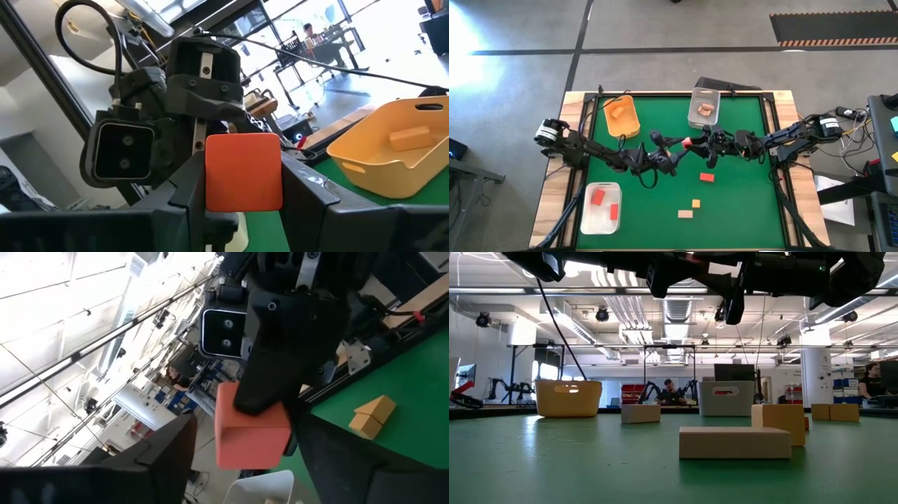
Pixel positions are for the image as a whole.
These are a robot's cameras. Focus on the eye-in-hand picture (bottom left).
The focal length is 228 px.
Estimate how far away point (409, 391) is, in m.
0.367
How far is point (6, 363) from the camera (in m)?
2.717
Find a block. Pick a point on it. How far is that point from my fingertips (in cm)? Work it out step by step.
Where the fingertips would meet: at (247, 419), depth ≈ 11.0 cm
Block: at (249, 435), depth ≈ 9.6 cm
Ahead = object depth - fingertip depth = 9.6 - 11.0 = -1.4 cm
Right of the fingertips ≈ 0.0 cm
Down from the fingertips ≈ 0.4 cm
Total distance = sqrt(ahead^2 + right^2 + down^2) = sqrt((-1.4)^2 + 0.0^2 + 0.4^2) = 1.5 cm
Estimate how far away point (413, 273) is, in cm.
67.5
